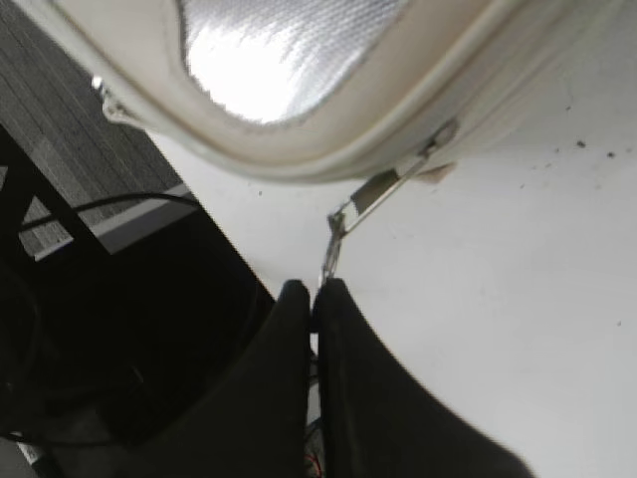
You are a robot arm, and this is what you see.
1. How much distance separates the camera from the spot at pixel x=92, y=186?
1.429 m
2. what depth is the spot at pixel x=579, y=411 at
0.213 m
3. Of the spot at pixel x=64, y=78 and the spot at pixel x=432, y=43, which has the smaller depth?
the spot at pixel x=432, y=43
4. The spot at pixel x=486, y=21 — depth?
0.091 m
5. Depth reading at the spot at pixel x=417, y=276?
0.235 m
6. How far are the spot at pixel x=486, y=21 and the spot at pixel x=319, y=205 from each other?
0.166 m
